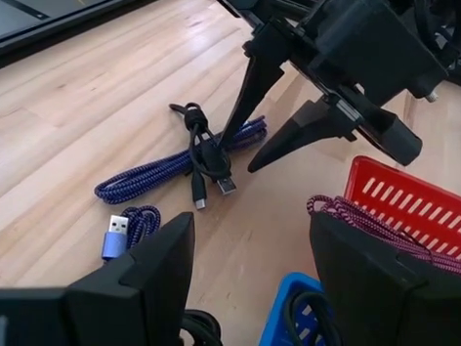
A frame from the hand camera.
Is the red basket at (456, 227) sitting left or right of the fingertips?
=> Right
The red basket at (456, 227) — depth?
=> 223 mm
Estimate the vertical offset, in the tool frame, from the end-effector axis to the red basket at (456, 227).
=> 57 mm down
